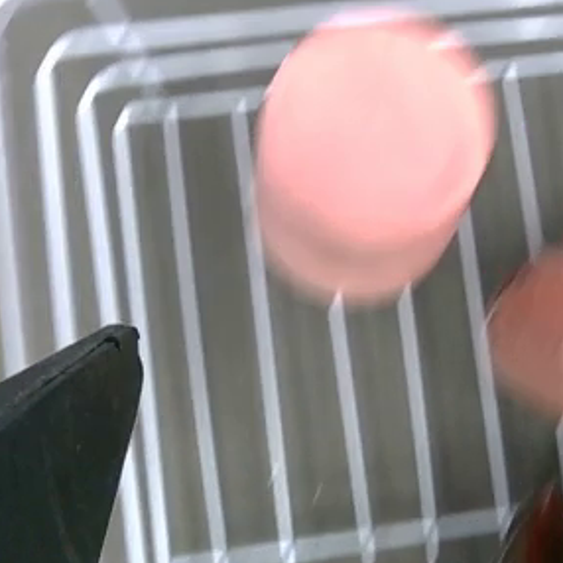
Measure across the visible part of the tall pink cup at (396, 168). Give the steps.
Physical span ≈ 5.8 cm
Edges: (265, 106), (467, 203)
Span in the image = √((467 - 265)² + (203 - 106)²) = 224 px
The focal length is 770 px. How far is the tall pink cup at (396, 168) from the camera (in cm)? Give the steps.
Depth = focal length × physical span / span in the image = 770 × 5.8 / 224 = 19.9 cm
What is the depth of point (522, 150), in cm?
35.3
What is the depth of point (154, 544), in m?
0.33
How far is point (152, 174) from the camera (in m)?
0.34
